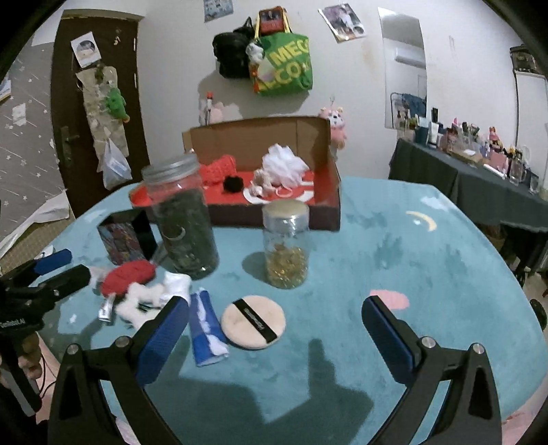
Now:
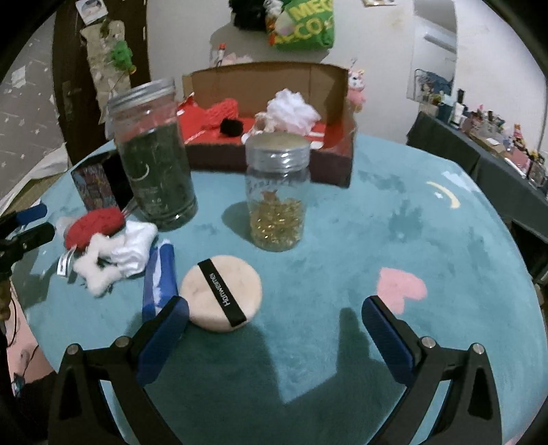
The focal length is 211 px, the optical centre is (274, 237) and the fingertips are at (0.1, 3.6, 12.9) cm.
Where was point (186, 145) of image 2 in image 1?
[208, 208]
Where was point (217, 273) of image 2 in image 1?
[250, 308]
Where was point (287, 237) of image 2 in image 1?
[296, 277]
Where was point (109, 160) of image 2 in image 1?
[136, 218]
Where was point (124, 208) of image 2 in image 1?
[150, 260]
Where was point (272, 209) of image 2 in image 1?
[283, 257]
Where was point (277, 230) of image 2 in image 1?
[289, 272]
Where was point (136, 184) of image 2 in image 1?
[171, 242]
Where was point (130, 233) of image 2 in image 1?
[170, 282]
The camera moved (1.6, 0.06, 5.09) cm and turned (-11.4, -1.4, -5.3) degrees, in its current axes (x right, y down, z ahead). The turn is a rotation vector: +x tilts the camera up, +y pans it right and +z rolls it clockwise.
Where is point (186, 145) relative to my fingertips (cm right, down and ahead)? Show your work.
Same point in image 1: (208, 208)
Lens distortion: too large to triangulate
Depth ≈ 21.8 cm
Right of the camera ≈ -10.5 cm
Down from the camera ≈ -11.1 cm
From the fingertips = (right, down, depth) - fingertips = (-10.5, -11.1, 21.8) - (0.1, 3.6, 12.9) = (-10.6, -14.7, 8.9) cm
Between the fingers? no
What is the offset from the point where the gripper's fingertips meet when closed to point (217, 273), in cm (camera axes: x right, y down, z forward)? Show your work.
Same point in image 1: (250, 308)
Lens distortion: small
With the camera's turn undone = (250, 308) rotated by (11.4, 1.4, 5.3) degrees = (252, 261)
Shift in x = 252 - 217 = 35 px
Pixels from centre = 252 - 274 = -22 px
Depth = (focal length * move right - pixels from centre * move ahead) / shift = (211 * 1.6 - (-22) * 5.09) / 35 = (337.6 - (-111.98)) / 35 = 449.58 / 35 = 12.8 cm
Right of the camera = (x - centre x) * depth / focal length = (217 - 274) * 12.8 / 211 = -3.5 cm
Down from the camera = (y - centre y) * depth / focal length = (273 - 237) * 12.8 / 211 = 2.2 cm
From the fingertips = (right, down, depth) - fingertips = (-3.5, 2.2, 12.8) - (0.1, 3.6, 12.9) = (-3.6, -1.4, -0.1) cm
Between the fingers? maybe
